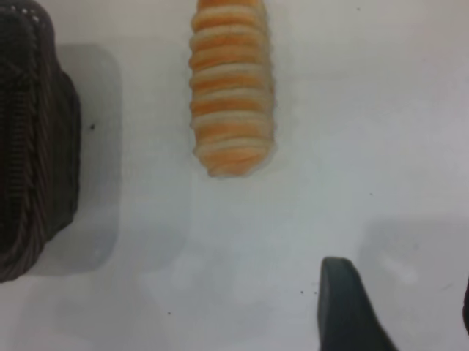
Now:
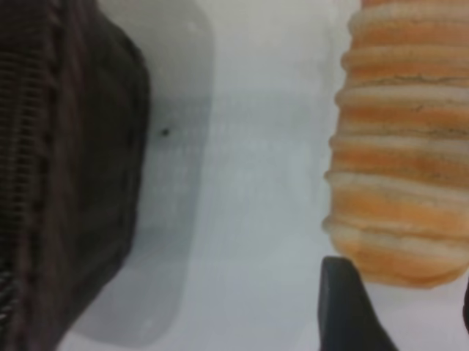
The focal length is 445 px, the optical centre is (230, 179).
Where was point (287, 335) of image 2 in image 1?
[185, 230]
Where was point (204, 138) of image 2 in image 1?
[119, 126]
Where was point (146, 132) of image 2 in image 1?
[81, 130]
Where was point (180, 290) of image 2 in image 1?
[115, 223]
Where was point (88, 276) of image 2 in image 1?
[55, 200]
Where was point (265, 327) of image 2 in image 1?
[172, 230]
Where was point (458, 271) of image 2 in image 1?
[259, 155]
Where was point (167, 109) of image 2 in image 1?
[93, 114]
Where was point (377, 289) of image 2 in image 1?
[231, 188]
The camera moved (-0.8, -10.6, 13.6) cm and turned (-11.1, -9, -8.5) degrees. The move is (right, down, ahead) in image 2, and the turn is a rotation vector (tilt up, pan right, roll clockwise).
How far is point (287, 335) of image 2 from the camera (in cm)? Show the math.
In image 1: (185, 230)
Lens distortion: small
With the camera's turn undone = (185, 230) rotated by (11.1, 9, 8.5) degrees = (254, 142)
Disparity in y = 142 - 335 = -193 px
Pixels from centre = 142 - 179 = -37 px
Depth = (focal length * move down - pixels from centre * move ahead) / disparity = (445 * (-10.6) - (-37) * 13.6) / (-193) = (-4717 - (-503.2)) / (-193) = -4213.8 / (-193) = 21.8 cm
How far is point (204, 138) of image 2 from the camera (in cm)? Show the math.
In image 1: (119, 126)
Lens distortion: small
With the camera's turn undone = (119, 126) rotated by (11.1, 9, 8.5) degrees = (203, 27)
Disparity in y = 27 - 138 = -111 px
Pixels from centre = 27 - 179 = -152 px
Depth = (focal length * move down - pixels from centre * move ahead) / disparity = (445 * (-10.6) - (-152) * 13.6) / (-111) = (-4717 - (-2067.2)) / (-111) = -2649.8 / (-111) = 23.9 cm
